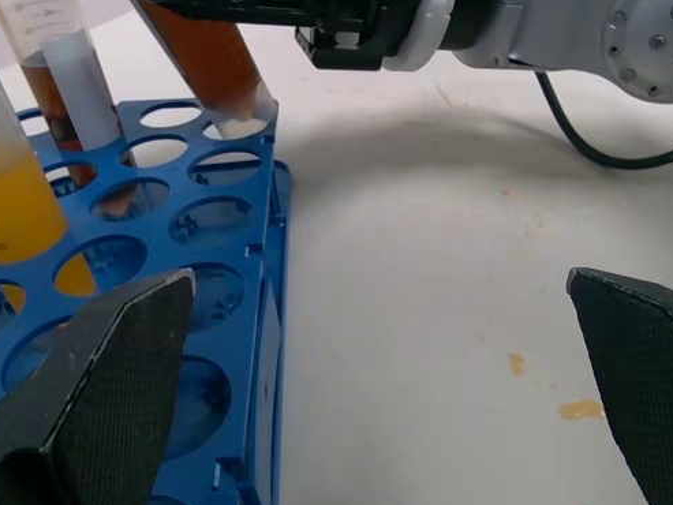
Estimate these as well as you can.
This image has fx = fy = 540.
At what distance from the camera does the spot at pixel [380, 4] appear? Approximately 0.189 meters.
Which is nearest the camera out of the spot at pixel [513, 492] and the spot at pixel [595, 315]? The spot at pixel [595, 315].
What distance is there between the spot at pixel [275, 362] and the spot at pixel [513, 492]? Approximately 0.076 meters.
